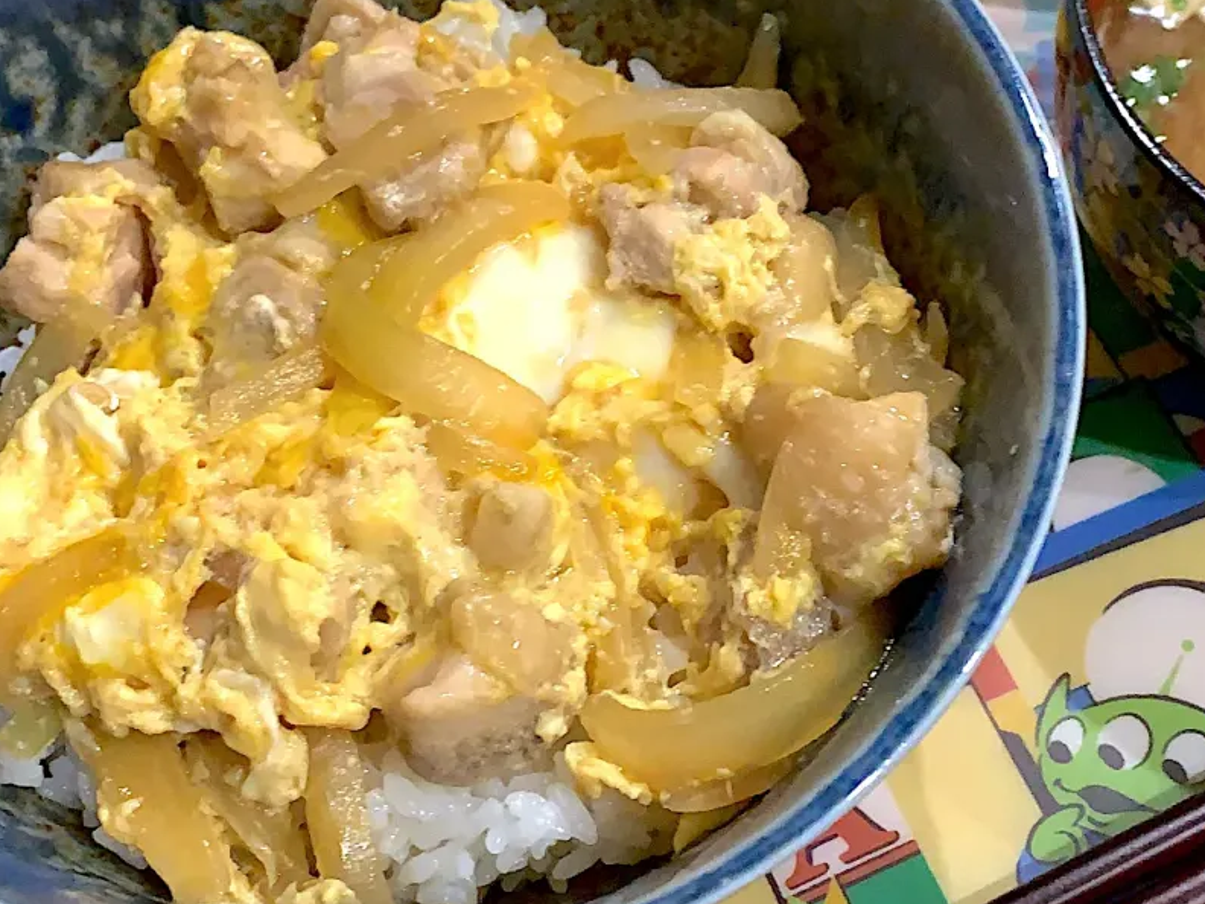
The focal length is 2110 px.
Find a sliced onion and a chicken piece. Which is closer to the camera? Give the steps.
Sliced onion: at (737, 717), depth ≈ 28.8 cm
Chicken piece: at (382, 98), depth ≈ 32.1 cm
Depths: 28.8 < 32.1
Closer to the camera: sliced onion
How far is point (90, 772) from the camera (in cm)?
30.0
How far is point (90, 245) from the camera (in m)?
0.322
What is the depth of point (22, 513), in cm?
30.5
